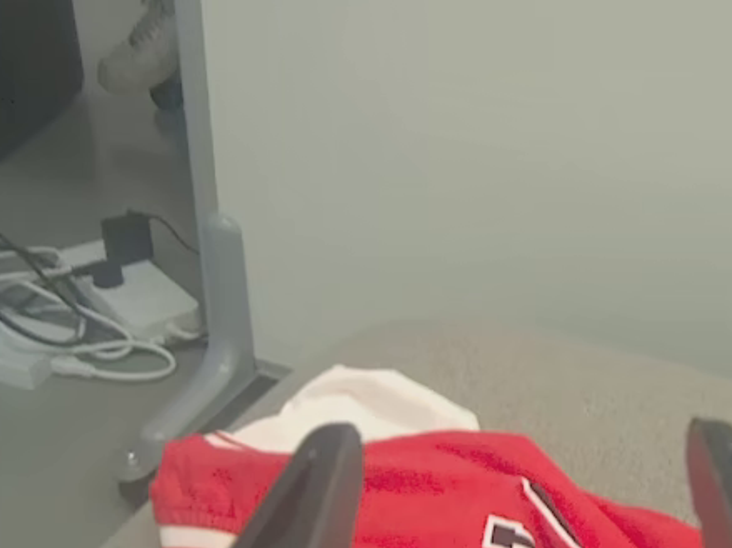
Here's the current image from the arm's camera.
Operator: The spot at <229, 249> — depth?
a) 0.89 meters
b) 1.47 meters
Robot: a) 0.89 meters
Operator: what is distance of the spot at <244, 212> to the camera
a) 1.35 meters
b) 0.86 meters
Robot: b) 0.86 meters
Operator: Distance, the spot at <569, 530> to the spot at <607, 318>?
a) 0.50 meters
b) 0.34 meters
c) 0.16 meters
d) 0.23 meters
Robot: a) 0.50 meters
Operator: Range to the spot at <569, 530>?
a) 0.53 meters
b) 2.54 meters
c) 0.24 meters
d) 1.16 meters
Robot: c) 0.24 meters
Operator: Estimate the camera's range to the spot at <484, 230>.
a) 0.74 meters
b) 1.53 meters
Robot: a) 0.74 meters
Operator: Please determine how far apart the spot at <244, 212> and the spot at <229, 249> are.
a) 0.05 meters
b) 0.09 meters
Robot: a) 0.05 meters
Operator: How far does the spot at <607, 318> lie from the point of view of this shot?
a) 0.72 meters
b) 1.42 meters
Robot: a) 0.72 meters
